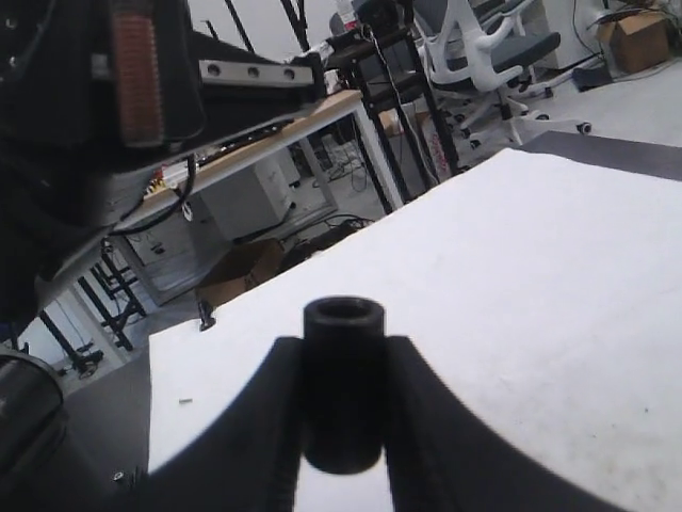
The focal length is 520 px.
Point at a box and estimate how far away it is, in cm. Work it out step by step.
Position in the image: (249, 266)
Edge pixels: (196, 294), (282, 247)
Apparent size = √((282 − 196)² + (294 − 247)²) = 98 px
Physical size ≈ 40.1 cm
Distance = focal length × physical size / apparent size = 520 × 40.1 / 98 = 212.8 cm
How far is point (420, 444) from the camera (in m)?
0.077
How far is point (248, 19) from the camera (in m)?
3.367
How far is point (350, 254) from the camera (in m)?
0.714
